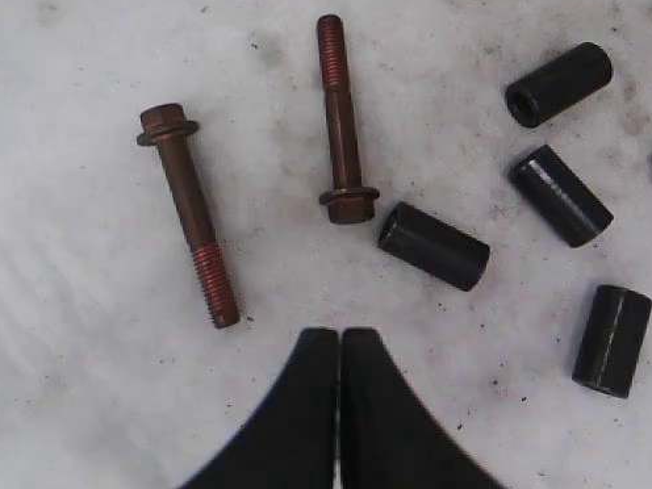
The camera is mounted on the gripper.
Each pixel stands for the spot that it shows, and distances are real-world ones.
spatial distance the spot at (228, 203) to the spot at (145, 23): 7.0 cm.
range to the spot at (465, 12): 23.5 cm.
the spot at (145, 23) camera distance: 22.2 cm.
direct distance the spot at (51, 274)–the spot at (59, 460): 5.7 cm.
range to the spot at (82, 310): 21.1 cm.
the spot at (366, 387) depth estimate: 9.5 cm.
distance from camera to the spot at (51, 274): 21.1 cm.
